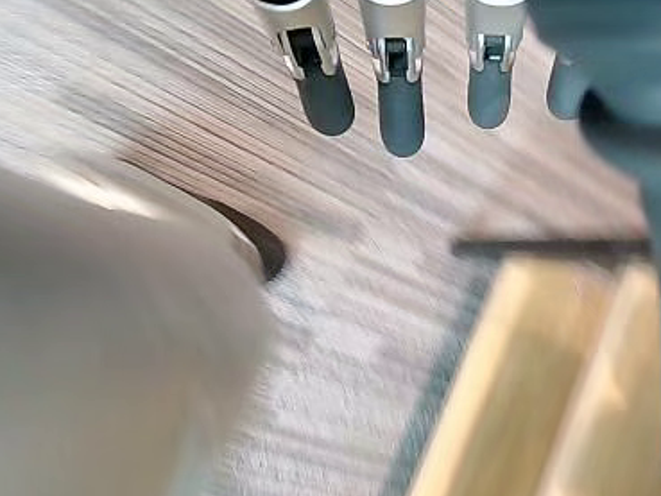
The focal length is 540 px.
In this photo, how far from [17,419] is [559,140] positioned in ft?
2.044

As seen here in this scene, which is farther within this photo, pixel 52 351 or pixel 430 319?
pixel 430 319

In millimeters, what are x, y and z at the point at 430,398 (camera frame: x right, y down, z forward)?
(114, 171, 607)

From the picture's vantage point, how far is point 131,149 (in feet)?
1.743

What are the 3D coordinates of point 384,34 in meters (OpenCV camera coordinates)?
(0.013, -0.053, 0.131)

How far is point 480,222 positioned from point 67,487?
517 mm

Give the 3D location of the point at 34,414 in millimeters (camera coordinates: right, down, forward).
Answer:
(-76, 44, 164)

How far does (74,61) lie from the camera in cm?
51.7

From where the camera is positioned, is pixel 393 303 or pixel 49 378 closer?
pixel 49 378

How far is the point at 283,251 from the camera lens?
563 millimetres

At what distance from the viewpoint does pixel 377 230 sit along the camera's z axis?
58.6 centimetres

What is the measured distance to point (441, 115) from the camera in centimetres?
59.7

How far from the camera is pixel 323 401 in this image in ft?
1.906

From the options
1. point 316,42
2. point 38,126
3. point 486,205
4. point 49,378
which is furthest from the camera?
point 486,205

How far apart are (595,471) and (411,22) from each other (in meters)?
0.323

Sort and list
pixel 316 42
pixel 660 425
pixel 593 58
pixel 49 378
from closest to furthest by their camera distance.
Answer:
pixel 593 58, pixel 316 42, pixel 49 378, pixel 660 425

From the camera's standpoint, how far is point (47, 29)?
511 mm

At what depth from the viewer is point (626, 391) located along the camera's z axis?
0.330 meters

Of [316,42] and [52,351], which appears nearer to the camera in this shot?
[316,42]

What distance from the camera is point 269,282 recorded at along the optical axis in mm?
561

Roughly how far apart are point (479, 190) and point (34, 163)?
0.429 m

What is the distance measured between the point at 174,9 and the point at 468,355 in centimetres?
43.1

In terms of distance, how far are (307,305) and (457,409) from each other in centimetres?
18.4
